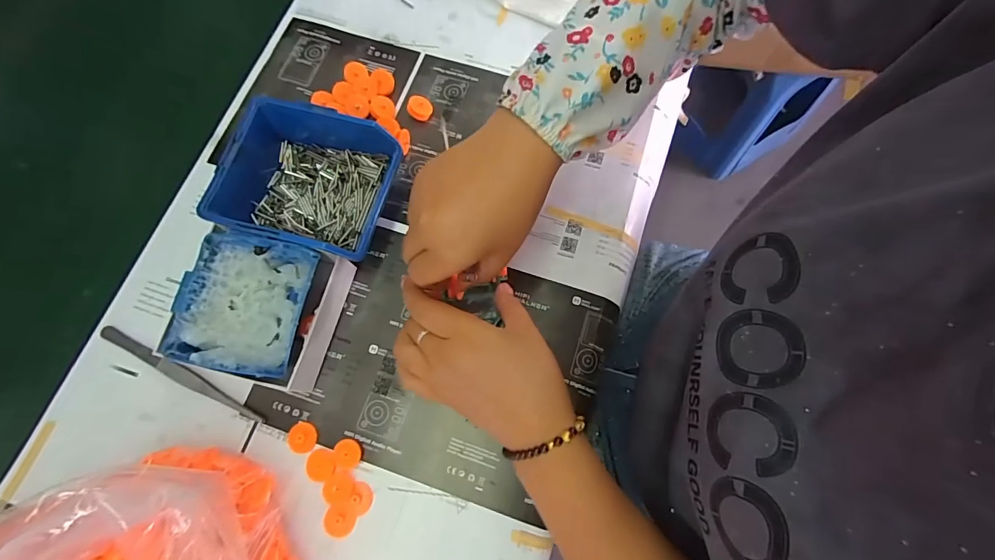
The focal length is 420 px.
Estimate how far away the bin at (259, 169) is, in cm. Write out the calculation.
Opposite edges: (224, 152), (386, 199)
Real size ≈ 14.0 cm
Size in the image = √((386 − 224)² + (199 − 152)²) = 169 px
Distance from the camera = focal length × real size / size in the image = 420 × 14.0 / 169 = 34.8 cm
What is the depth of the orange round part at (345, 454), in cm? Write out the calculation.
Opposite edges: (347, 438), (347, 470)
Real size ≈ 2.4 cm
Size in the image = 470 − 438 = 32 px
Distance from the camera = focal length × real size / size in the image = 420 × 2.4 / 32 = 31.5 cm
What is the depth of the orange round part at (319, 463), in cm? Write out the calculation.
Opposite edges: (320, 448), (320, 482)
Real size ≈ 2.6 cm
Size in the image = 482 − 448 = 34 px
Distance from the camera = focal length × real size / size in the image = 420 × 2.6 / 34 = 32.1 cm
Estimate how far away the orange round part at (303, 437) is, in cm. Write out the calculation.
Opposite edges: (301, 421), (301, 454)
Real size ≈ 2.6 cm
Size in the image = 454 − 421 = 33 px
Distance from the camera = focal length × real size / size in the image = 420 × 2.6 / 33 = 33.1 cm
